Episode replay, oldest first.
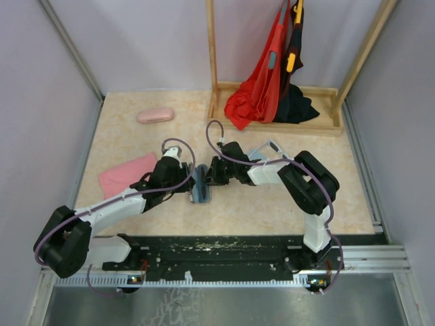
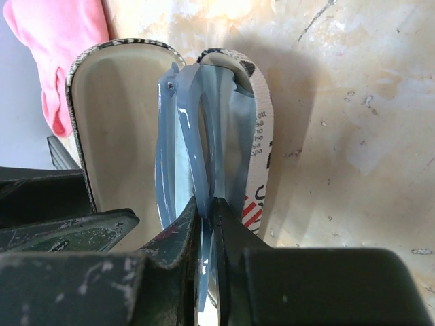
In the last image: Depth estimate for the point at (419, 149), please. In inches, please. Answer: 3 inches.
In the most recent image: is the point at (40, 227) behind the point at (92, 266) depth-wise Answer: Yep.
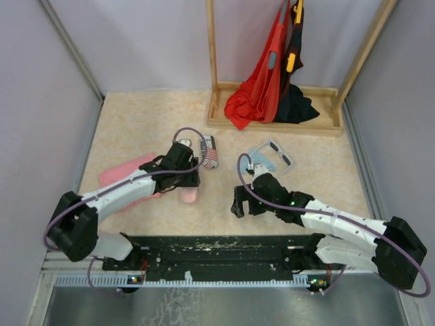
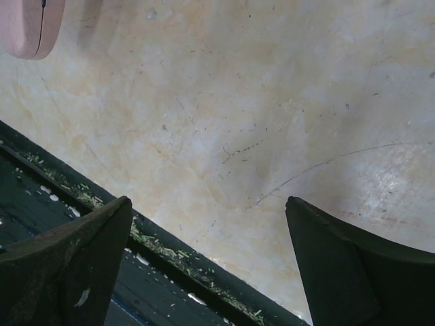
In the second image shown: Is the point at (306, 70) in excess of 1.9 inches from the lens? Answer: Yep.
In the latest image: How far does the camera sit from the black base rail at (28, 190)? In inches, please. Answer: 12 inches.
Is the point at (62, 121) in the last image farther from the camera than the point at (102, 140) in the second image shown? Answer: Yep.
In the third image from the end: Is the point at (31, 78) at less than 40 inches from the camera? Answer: Yep.
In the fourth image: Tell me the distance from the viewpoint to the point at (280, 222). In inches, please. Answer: 8 inches.
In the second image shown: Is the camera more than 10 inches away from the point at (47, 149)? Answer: Yep.
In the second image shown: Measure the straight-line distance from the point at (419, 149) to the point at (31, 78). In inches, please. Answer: 25 inches.
